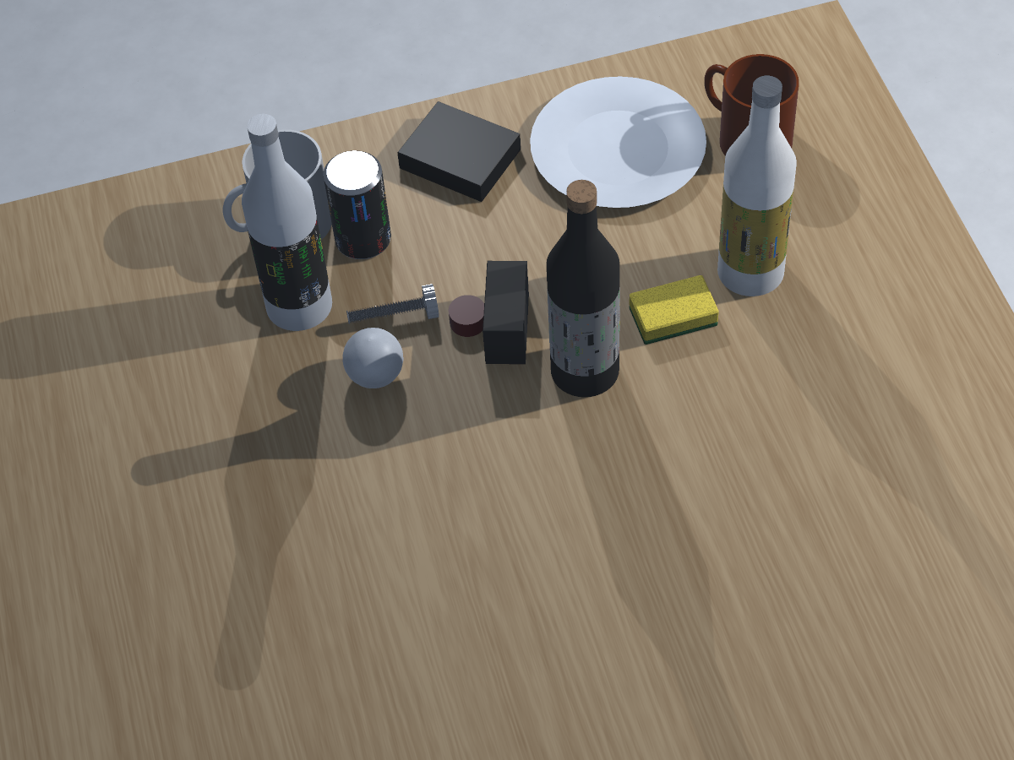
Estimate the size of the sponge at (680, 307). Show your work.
True size ≈ 9.1 cm
Edge pixels: (635, 319), (712, 299)
Apparent size = sqrt((712 - 635)^2 + (319 - 299)^2) = 80 px
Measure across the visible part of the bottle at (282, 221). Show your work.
True size ≈ 7.4 cm
Edge pixels: (248, 229), (315, 214)
Apparent size = sqrt((315 - 248)^2 + (229 - 214)^2) = 69 px
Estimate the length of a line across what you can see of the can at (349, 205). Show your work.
True size ≈ 6.4 cm
Edge pixels: (329, 209), (385, 200)
Apparent size = sqrt((385 - 329)^2 + (209 - 200)^2) = 57 px
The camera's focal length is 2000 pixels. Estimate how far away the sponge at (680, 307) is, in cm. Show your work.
Depth = focal length * true size / apparent size = 2000 * 9.1 / 80 = 227.5 cm
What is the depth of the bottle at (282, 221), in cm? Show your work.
Depth = focal length * true size / apparent size = 2000 * 7.4 / 69 = 214.5 cm
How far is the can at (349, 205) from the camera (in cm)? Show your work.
Depth = focal length * true size / apparent size = 2000 * 6.4 / 57 = 224.6 cm
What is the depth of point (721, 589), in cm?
204.8
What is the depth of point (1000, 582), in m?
2.039
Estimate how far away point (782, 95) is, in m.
2.371
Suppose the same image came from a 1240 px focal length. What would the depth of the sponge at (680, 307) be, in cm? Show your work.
Depth = focal length * true size / apparent size = 1240 * 9.1 / 80 = 141.1 cm
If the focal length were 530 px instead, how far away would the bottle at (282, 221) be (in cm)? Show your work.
Depth = focal length * true size / apparent size = 530 * 7.4 / 69 = 56.8 cm
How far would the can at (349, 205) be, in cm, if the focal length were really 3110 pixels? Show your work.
Depth = focal length * true size / apparent size = 3110 * 6.4 / 57 = 349.2 cm
